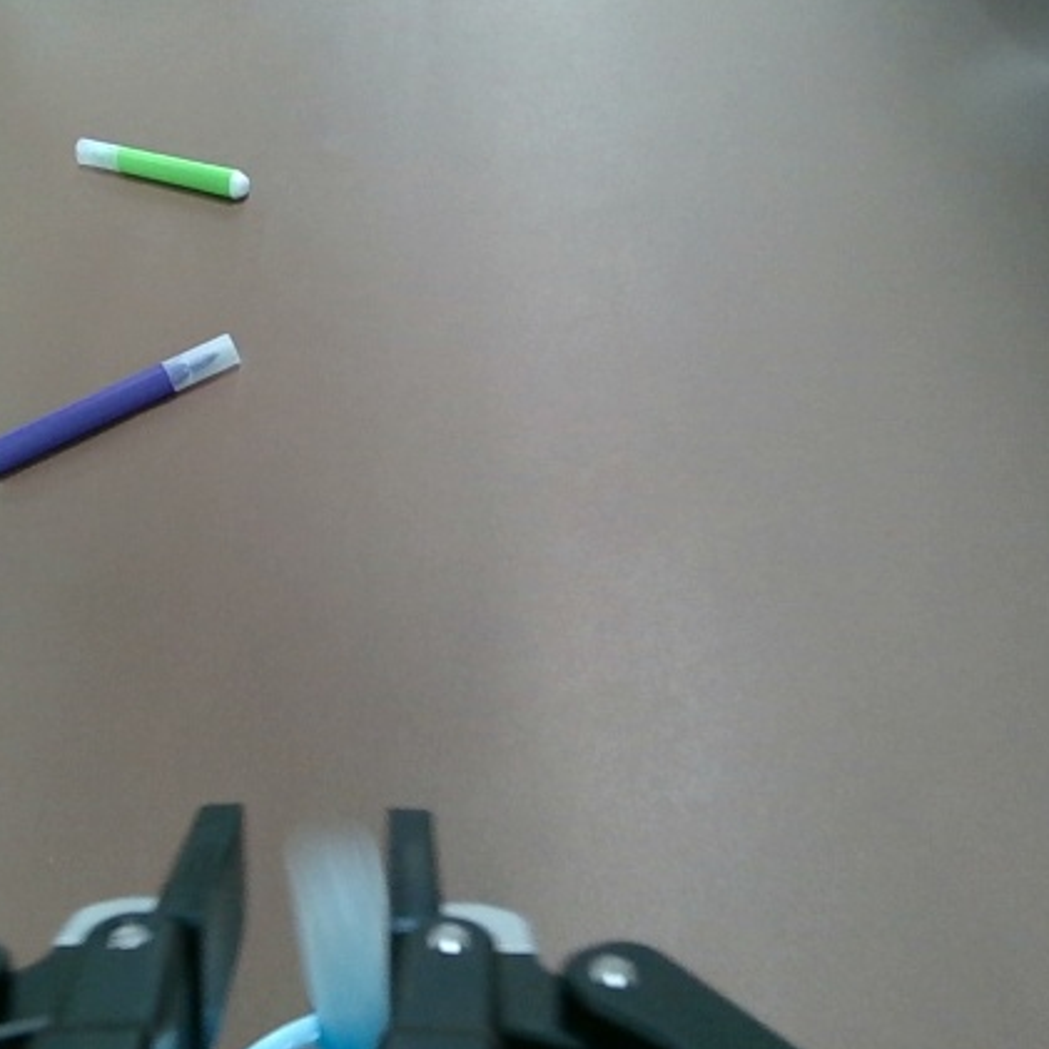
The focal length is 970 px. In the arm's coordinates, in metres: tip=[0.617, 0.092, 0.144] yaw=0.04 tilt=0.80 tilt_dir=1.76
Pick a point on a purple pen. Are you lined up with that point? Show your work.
Purple pen: pixel (133, 394)
Spot straight below the gripper: (425, 1034)
Offset right in the image ≈ -0.125 m
Offset up in the image ≈ 0.275 m
Image right, in the arm's axes = (cos(yaw), sin(yaw)) = (cos(0.04), sin(0.04)) = (0.999, 0.040)
Image up, in the arm's axes = (-sin(yaw), cos(yaw)) = (-0.040, 0.999)
Move = offset right × image right + offset up × image up = -0.125 × (0.999, 0.040) + 0.275 × (-0.040, 0.999) = (-0.136, 0.270) m
Target = tip + move = (0.617, 0.092) + (-0.136, 0.270) = (0.481, 0.362) m
Length of the move = √((-0.136)² + 0.270²) = 0.302 m
Lined up (within 0.02 m)? 0.302 ≥ 0.02, so no
